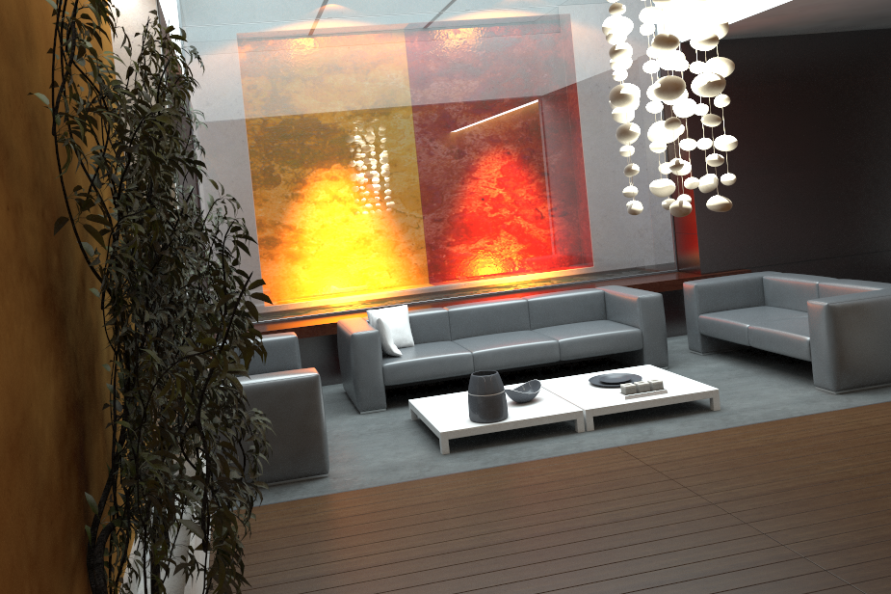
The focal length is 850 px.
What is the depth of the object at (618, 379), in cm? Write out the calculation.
Edge pixels: (598, 380), (632, 379)
Real span ≈ 25.6 cm
Span in pixels = √((632 − 598)² + (380 − 379)²) = 34 px
Depth = focal length × real span ÷ span in pixels = 850 × 25.6 ÷ 34 = 640.0 cm
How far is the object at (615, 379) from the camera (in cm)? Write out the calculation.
Edge pixels: (589, 382), (641, 378)
Real span ≈ 39.1 cm
Span in pixels = √((641 − 589)² + (382 − 378)²) = 52 px
Depth = focal length × real span ÷ span in pixels = 850 × 39.1 ÷ 52 = 639.1 cm
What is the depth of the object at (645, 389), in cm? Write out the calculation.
Edge pixels: (620, 391), (663, 386)
Real span ≈ 30.5 cm
Span in pixels = √((663 − 620)² + (391 − 386)²) = 43 px
Depth = focal length × real span ÷ span in pixels = 850 × 30.5 ÷ 43 = 602.9 cm
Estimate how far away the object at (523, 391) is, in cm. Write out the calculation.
Edge pixels: (508, 395), (541, 383)
Real span ≈ 25.3 cm
Span in pixels = √((541 − 508)² + (395 − 383)²) = 35 px
Depth = focal length × real span ÷ span in pixels = 850 × 25.3 ÷ 35 = 614.4 cm
